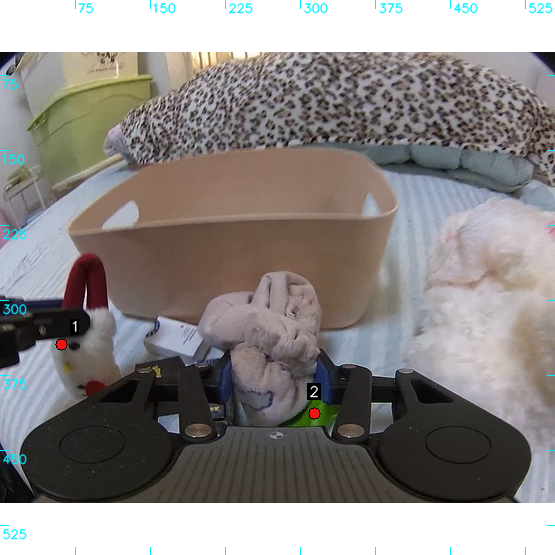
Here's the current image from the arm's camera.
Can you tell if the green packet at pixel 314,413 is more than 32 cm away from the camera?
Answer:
No.
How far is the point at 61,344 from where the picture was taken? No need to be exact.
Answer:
The point at 61,344 lies at roughly 12 cm from the camera.
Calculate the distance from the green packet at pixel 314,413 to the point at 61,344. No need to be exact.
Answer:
The estimated distance from the point at 61,344 to the green packet at pixel 314,413 is 17 cm.
